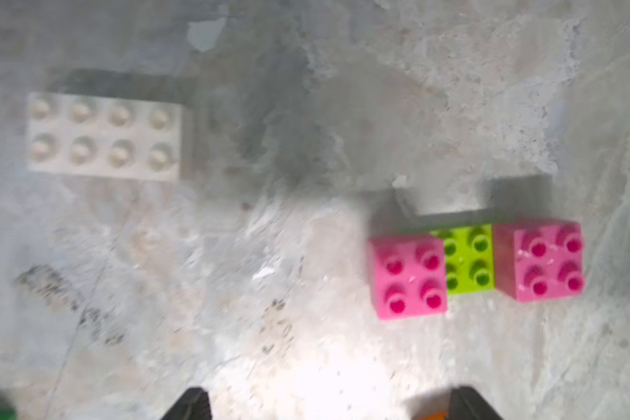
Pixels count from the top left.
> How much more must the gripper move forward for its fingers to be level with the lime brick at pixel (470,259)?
Looks like 86 mm.
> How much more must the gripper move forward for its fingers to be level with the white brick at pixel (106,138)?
Looks like 88 mm.
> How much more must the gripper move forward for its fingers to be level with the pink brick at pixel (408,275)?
Looks like 66 mm.
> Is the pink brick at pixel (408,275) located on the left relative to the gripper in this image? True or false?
false
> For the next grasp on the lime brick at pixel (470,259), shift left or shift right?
right
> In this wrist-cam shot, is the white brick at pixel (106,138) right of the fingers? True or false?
false
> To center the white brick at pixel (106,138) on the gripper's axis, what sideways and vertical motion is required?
Move the gripper 99 mm left and 43 mm up.
